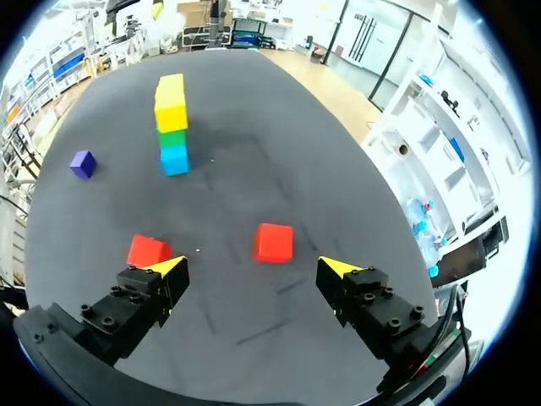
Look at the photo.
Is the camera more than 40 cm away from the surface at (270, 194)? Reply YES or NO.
NO.
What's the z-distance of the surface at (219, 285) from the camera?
15.2 cm.
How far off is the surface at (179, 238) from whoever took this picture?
16.7 cm.
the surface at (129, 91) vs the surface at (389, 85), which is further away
The surface at (389, 85).
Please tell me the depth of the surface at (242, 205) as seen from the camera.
20.0 cm.
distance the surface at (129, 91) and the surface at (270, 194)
42.2 cm.
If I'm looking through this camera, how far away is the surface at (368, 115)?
222.6 cm.
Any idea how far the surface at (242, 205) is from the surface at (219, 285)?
9.1 cm.
